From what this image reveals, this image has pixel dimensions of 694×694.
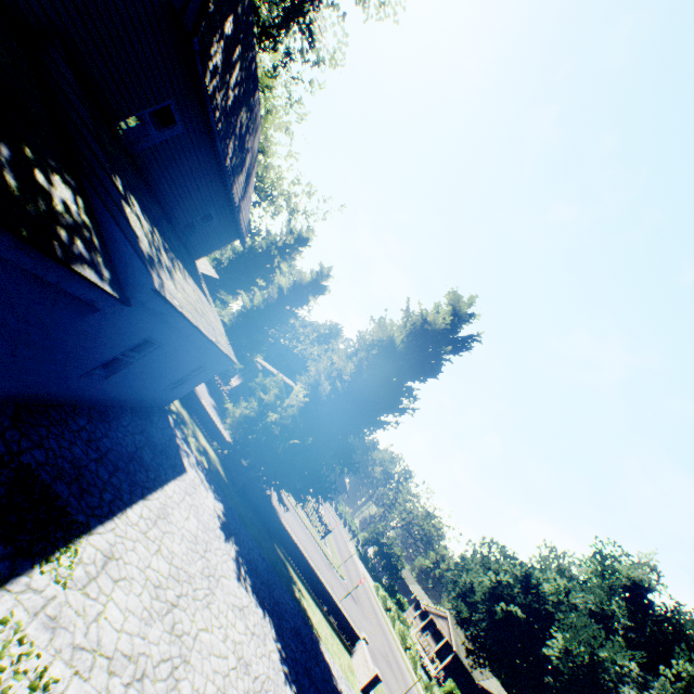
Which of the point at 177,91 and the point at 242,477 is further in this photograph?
the point at 242,477

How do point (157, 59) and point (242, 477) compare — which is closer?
point (157, 59)

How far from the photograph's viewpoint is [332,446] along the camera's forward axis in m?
16.5

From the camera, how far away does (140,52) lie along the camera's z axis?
745 cm

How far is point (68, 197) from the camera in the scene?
16.5ft

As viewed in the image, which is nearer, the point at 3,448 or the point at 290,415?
the point at 3,448

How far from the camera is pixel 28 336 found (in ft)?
17.8

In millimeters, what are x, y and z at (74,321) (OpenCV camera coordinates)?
(-4378, -409, 5570)

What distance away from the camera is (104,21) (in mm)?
6633

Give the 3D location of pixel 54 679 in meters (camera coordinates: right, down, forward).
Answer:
(-3.57, 4.06, 4.24)

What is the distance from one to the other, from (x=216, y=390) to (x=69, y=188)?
26.5 m

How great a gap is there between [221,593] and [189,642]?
8.21 feet

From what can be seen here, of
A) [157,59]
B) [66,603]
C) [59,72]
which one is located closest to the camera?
[66,603]

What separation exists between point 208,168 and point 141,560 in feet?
37.0

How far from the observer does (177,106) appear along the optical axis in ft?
29.6

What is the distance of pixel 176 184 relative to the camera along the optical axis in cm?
1134

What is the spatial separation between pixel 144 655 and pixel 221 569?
4.69 meters

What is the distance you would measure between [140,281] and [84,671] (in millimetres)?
5591

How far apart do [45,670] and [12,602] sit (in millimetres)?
916

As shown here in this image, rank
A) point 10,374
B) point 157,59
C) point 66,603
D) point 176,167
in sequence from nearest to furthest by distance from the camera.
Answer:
point 66,603 → point 10,374 → point 157,59 → point 176,167

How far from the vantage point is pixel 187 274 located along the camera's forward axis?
10664 mm

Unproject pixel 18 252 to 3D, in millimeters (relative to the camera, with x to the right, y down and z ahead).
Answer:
(-3490, -1009, 3691)

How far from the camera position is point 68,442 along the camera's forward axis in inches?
290
